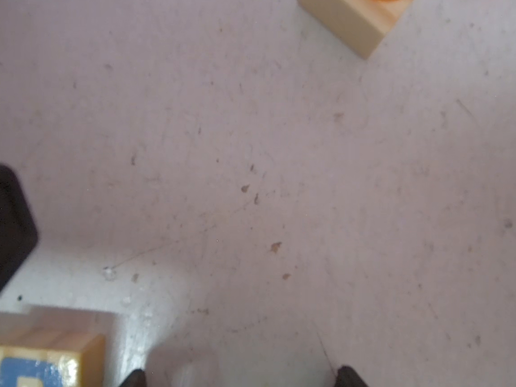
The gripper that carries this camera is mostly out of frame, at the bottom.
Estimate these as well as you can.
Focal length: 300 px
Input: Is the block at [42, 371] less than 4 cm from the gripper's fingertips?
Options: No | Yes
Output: No
